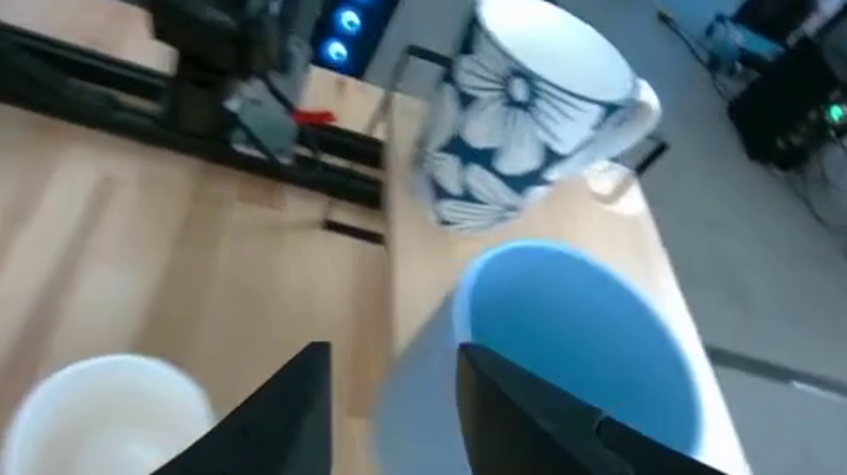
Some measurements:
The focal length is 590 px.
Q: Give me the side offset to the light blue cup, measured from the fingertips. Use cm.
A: Right by 5.2 centimetres.
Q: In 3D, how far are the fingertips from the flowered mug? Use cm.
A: 17.9 centimetres.
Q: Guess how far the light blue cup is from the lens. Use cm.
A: 19.4 centimetres.
